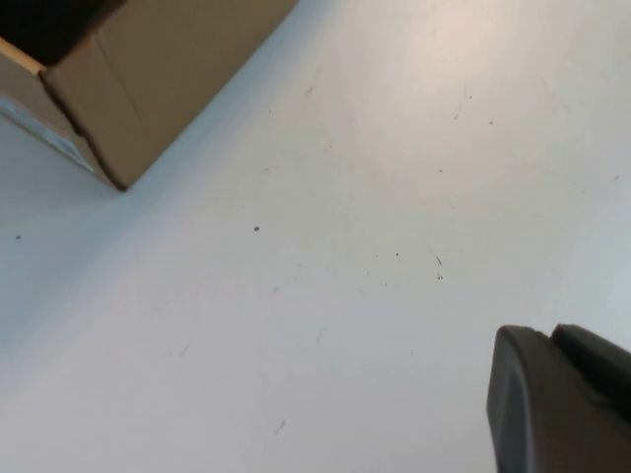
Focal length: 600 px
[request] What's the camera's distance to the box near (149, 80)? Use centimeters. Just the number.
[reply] 37.1
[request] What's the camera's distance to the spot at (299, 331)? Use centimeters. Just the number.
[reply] 37.5
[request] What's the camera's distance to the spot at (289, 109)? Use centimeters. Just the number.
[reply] 43.8
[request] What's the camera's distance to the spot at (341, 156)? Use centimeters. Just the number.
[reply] 42.1
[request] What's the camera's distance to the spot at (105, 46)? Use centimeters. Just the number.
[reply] 32.4
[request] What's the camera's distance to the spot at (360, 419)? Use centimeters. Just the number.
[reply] 35.3
